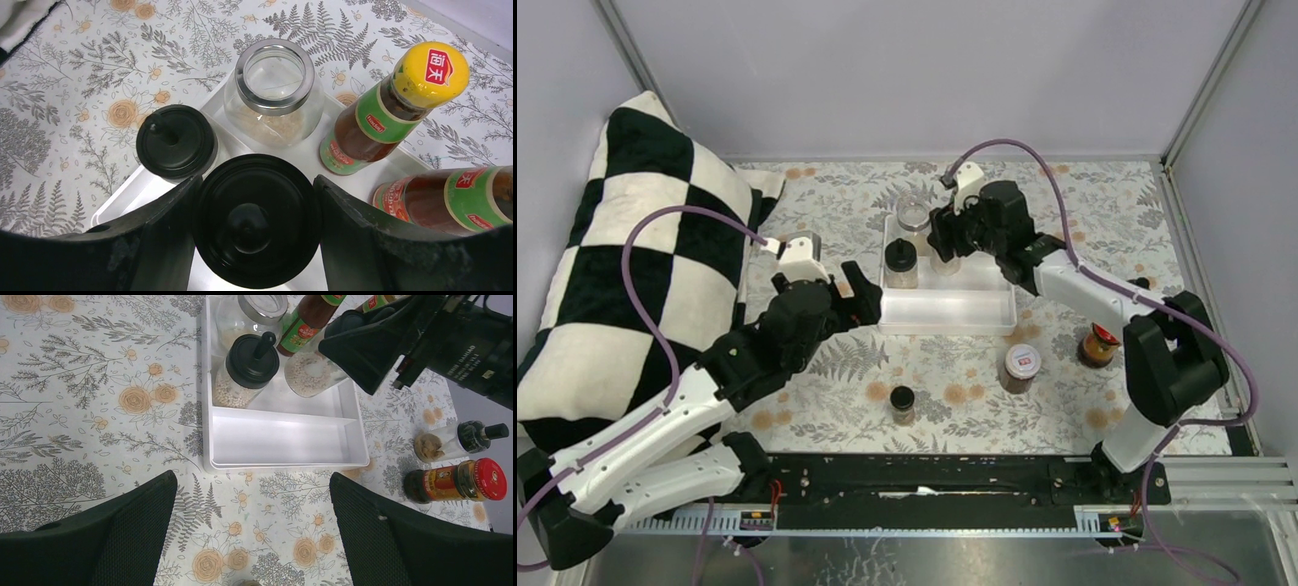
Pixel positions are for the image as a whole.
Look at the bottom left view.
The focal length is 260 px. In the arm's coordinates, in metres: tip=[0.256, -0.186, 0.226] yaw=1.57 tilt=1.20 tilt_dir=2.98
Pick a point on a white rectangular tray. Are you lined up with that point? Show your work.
White rectangular tray: at (284, 437)
Spot straight below the gripper: (190, 502)
Offset right in the image ≈ 0.142 m
Offset up in the image ≈ 0.108 m
Image right, in the arm's axes = (cos(yaw), sin(yaw)) = (cos(1.57), sin(1.57)) = (0.001, 1.000)
Image up, in the arm's axes = (-sin(yaw), cos(yaw)) = (-1.000, 0.001)
Move = offset right × image right + offset up × image up = 0.142 × (0.001, 1.000) + 0.108 × (-1.000, 0.001) = (-0.108, 0.142) m
Target = tip + move = (0.256, -0.186) + (-0.108, 0.142) = (0.148, -0.044) m
Length of the move = √((-0.108)² + 0.142²) = 0.178 m
Lined up (within 0.02 m)? 0.178 ≥ 0.02, so no
